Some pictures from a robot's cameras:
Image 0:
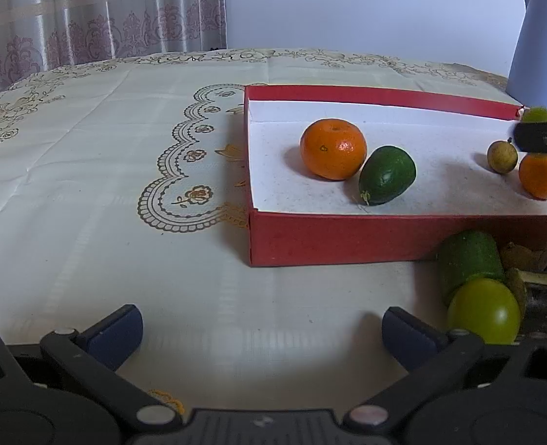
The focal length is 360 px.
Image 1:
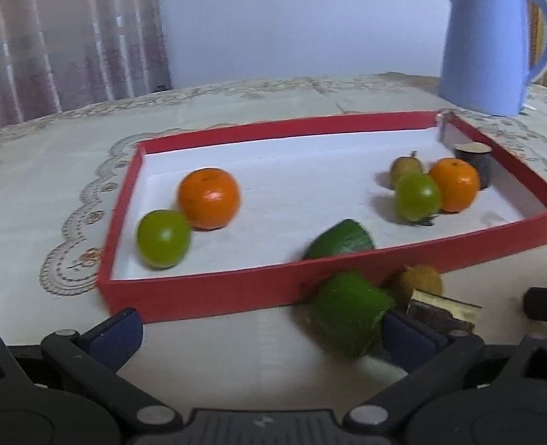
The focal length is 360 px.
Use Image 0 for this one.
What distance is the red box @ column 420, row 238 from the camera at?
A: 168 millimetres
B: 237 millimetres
A
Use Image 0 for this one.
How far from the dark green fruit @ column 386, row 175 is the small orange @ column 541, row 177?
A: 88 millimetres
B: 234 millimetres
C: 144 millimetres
C
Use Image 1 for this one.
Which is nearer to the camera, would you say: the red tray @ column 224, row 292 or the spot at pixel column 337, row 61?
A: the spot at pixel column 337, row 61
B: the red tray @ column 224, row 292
B
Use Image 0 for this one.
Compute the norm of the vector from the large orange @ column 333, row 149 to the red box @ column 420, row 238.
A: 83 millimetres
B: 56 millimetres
A
